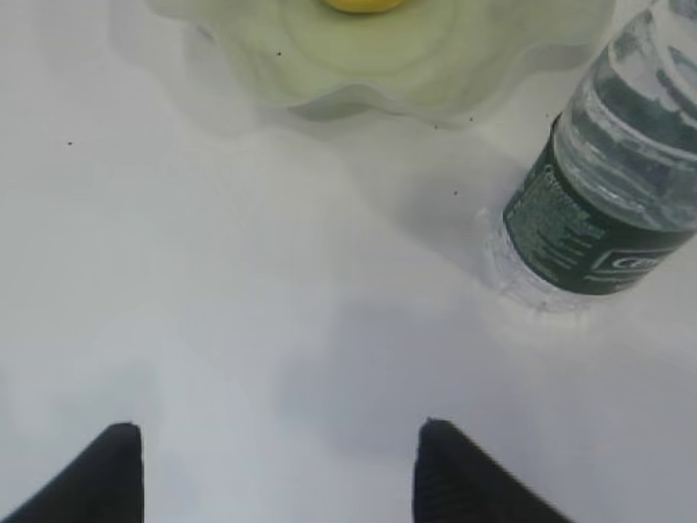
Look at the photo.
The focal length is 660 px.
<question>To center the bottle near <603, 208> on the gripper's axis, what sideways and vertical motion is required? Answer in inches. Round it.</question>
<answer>Right: 4 inches and up: 1 inch.</answer>
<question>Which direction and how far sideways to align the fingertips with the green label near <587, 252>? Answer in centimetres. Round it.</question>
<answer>Right: 11 centimetres.</answer>
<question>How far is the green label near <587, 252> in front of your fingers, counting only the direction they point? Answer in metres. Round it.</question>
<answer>About 0.12 metres.</answer>
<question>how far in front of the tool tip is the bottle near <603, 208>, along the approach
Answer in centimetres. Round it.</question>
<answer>About 11 centimetres.</answer>
